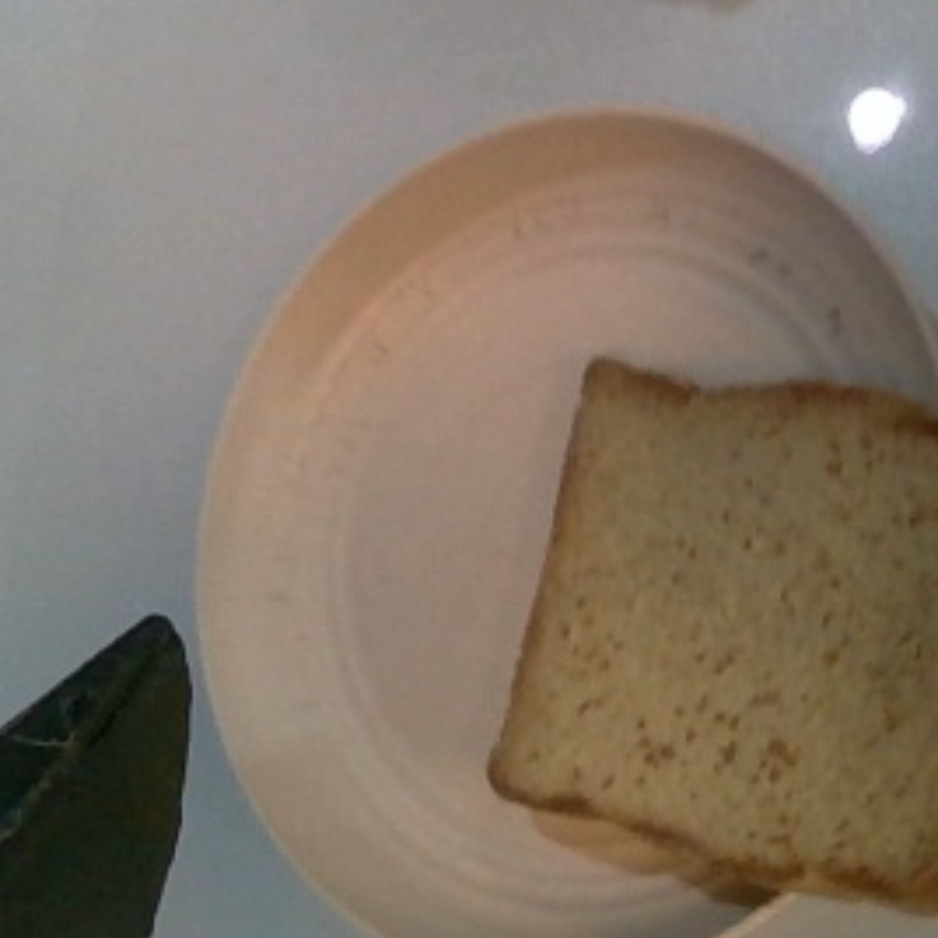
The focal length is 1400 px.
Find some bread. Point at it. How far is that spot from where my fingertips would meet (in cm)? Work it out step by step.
Where the fingertips would meet: pixel (752, 679), depth ≈ 10.0 cm
Bread: pixel (796, 656), depth ≈ 30.1 cm
Ahead = object depth - fingertip depth = 30.1 - 10.0 = 20.1 cm
Right of the fingertips ≈ 2.5 cm
Down from the fingertips ≈ 4.0 cm
Distance = √(ahead² + right² + down²) = √(20.1² + 2.5² + 4.0²) = 20.6 cm
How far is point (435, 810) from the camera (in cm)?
37.1
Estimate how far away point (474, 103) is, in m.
0.45
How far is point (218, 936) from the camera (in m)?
0.40
